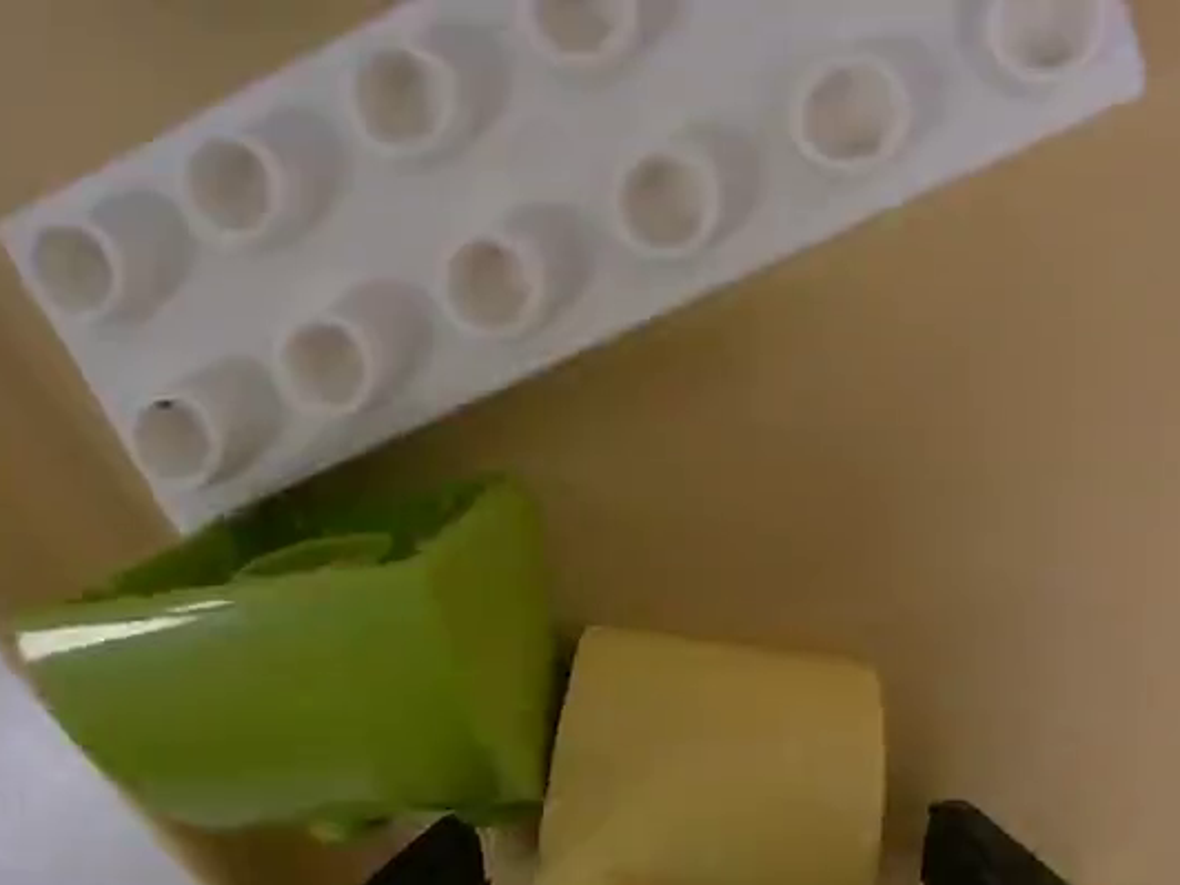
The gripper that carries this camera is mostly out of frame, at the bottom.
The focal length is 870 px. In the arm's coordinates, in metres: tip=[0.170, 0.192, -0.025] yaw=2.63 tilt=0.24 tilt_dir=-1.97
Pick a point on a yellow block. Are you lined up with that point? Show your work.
Yellow block: pixel (719, 744)
Where the gripper would land: (708, 854)
Gap right in the image ~ 0.001 m
Gap up in the image ~ 0.019 m
Image right, in the arm's axes = (cos(yaw), sin(yaw)) = (cos(2.63), sin(2.63)) = (-0.872, 0.490)
Image up, in the arm's axes = (-sin(yaw), cos(yaw)) = (-0.490, -0.872)
Move = gap right * image right + gap up * image up = 0.001 * (-0.872, 0.490) + 0.019 * (-0.490, -0.872) = (-0.010, -0.016) m
Goal = tip + move = (0.170, 0.192) + (-0.010, -0.016) = (0.160, 0.176) m
Length of the move = sqrt((-0.010)**2 + (-0.016)**2) = 0.019 m
Lined up (within 0.02 m)? 0.019 < 0.02, so yes
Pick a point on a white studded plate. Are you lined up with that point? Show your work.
White studded plate: pixel (577, 200)
Where the gripper would land: (708, 854)
Gap right in the image ~ -0.010 m
Gap up in the image ~ 0.068 m
Image right, in the arm's axes = (cos(yaw), sin(yaw)) = (cos(2.63), sin(2.63)) = (-0.872, 0.490)
Image up, in the arm's axes = (-sin(yaw), cos(yaw)) = (-0.490, -0.872)
Move = gap right * image right + gap up * image up = -0.010 * (-0.872, 0.490) + 0.068 * (-0.490, -0.872) = (-0.025, -0.064) m
Goal = tip + move = (0.170, 0.192) + (-0.025, -0.064) = (0.145, 0.128) m
Length of the move = sqrt((-0.025)**2 + (-0.064)**2) = 0.069 m
Lined up (within 0.02 m)? 0.069 >= 0.02, so no
